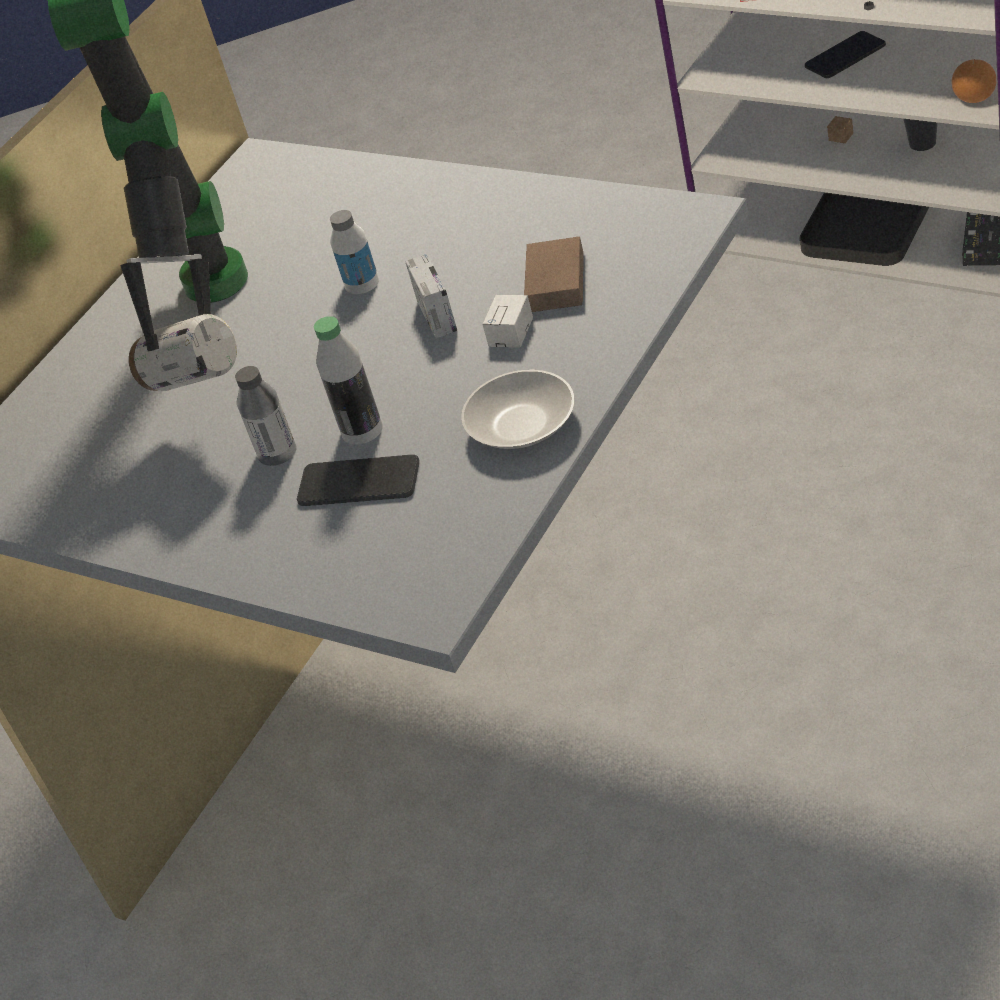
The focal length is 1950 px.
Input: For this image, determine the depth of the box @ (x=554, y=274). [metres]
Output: 2.55 m
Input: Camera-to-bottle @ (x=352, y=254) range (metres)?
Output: 2.61 m
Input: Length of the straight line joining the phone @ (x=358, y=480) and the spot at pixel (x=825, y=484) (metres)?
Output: 1.37 m
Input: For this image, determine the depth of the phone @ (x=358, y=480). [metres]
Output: 2.37 m
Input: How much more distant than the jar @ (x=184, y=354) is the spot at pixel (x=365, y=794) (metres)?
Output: 0.85 m
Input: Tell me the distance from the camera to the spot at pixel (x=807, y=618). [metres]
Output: 3.29 m
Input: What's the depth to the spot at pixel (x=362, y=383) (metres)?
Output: 2.38 m
